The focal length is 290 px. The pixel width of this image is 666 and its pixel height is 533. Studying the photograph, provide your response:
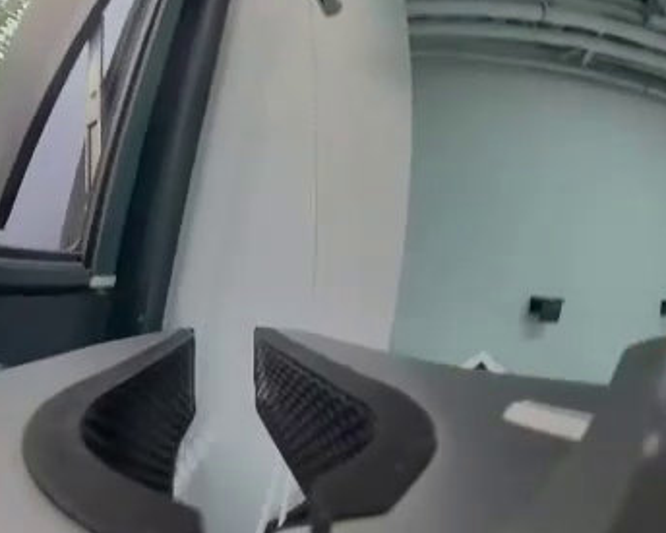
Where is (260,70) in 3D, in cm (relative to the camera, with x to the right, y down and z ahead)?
(-7.2, -22.3, 28.0)

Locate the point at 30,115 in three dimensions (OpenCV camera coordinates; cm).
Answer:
(-39.4, -18.5, 21.3)

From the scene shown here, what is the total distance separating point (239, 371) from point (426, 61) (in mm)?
2265

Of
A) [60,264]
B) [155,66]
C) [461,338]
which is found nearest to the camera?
[60,264]

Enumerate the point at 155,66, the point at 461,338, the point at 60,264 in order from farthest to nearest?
the point at 461,338, the point at 155,66, the point at 60,264

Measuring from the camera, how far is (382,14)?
0.26m

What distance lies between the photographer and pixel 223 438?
292 millimetres

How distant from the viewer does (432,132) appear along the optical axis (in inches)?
69.94

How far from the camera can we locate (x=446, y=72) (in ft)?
5.88

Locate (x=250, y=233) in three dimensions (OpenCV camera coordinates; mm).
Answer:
(-81, -32, 287)

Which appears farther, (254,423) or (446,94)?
(446,94)

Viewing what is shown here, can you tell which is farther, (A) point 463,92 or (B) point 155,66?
(A) point 463,92

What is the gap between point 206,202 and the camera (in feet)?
0.95

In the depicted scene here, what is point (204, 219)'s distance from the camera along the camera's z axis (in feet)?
0.96

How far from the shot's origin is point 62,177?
257 mm

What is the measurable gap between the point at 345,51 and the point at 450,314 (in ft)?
5.36

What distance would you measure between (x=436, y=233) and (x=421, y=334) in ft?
1.83

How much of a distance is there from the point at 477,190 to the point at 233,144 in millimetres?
1808

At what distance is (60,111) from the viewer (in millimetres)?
242

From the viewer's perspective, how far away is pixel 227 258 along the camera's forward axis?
11.43 inches

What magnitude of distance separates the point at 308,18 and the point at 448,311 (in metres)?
1.66

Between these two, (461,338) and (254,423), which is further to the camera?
(461,338)

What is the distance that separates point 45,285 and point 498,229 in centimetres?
201.5
